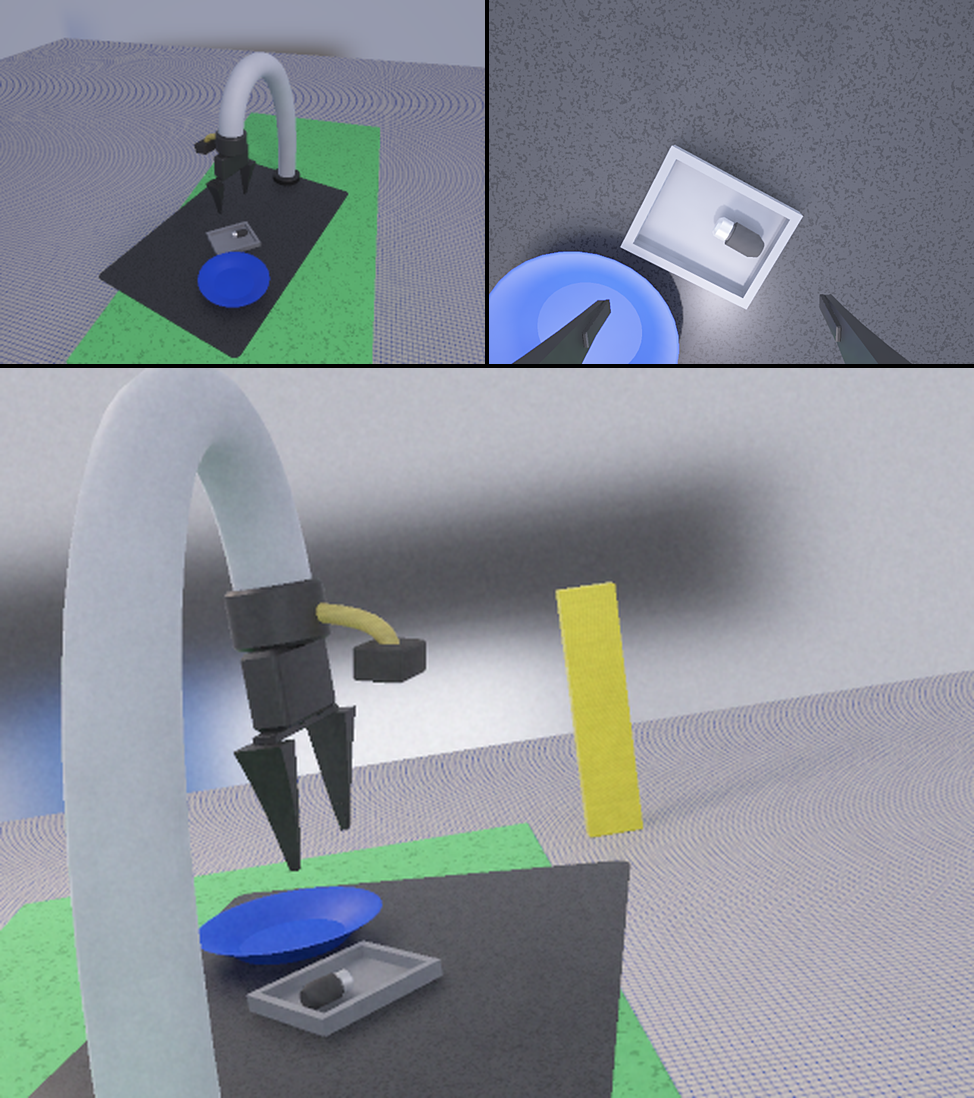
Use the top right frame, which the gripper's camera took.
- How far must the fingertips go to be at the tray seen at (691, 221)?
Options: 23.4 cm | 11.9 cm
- 11.9 cm
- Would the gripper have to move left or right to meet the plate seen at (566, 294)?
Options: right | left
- left
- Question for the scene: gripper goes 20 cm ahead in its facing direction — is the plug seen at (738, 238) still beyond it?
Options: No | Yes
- No
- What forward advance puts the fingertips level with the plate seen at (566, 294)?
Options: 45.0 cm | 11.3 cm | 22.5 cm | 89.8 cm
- 11.3 cm
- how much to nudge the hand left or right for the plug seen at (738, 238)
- right: 1.3 cm
